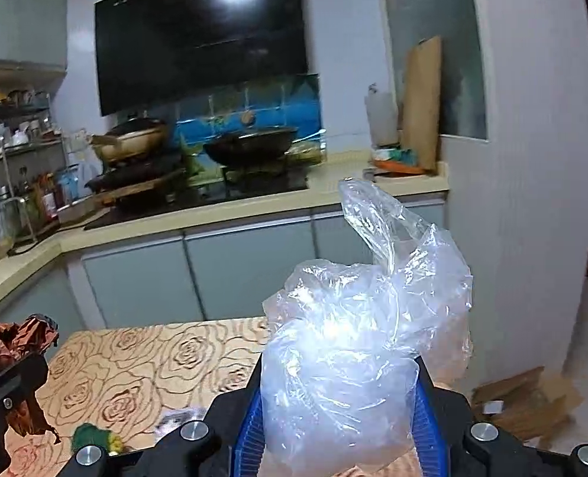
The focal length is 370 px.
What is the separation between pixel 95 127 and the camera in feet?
4.582

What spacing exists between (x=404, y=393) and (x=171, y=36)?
1480 millimetres

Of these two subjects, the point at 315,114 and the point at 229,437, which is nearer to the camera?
the point at 229,437

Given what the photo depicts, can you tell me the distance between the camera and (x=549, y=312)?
78.2 centimetres

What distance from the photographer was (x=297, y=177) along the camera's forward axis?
118.2cm

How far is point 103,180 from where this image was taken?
1074mm

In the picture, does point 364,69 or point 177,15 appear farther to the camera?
point 364,69

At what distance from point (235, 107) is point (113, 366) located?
1.167 m

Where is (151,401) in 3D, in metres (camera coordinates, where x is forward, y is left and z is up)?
(0.418, 0.194, -0.207)

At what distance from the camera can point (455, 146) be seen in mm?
858

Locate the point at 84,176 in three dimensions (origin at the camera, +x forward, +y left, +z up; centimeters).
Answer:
(135.7, 89.6, 28.1)

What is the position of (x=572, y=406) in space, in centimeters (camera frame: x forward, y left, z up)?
(69.7, -75.1, -44.7)

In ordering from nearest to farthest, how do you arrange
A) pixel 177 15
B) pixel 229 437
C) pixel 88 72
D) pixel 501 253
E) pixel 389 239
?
pixel 229 437 < pixel 389 239 < pixel 501 253 < pixel 177 15 < pixel 88 72

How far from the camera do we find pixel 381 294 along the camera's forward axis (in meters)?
0.107

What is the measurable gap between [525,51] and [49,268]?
135.7 centimetres

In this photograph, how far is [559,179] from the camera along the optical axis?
667mm

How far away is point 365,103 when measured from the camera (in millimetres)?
1406

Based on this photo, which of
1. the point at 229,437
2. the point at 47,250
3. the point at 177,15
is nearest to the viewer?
the point at 229,437

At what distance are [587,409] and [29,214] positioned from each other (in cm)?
210.6

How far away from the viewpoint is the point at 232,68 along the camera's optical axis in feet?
4.168

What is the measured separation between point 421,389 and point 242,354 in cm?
44.2

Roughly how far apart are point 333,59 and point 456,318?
1458 millimetres

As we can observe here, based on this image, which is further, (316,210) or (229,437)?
(316,210)
